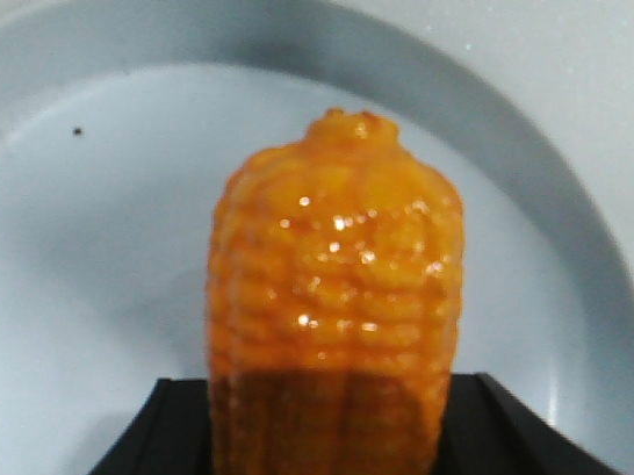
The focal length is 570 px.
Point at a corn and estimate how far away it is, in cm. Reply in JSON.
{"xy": [334, 279], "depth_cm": 8.0}
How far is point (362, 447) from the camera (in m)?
0.086
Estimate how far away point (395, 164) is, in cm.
8.5
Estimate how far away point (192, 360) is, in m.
0.140
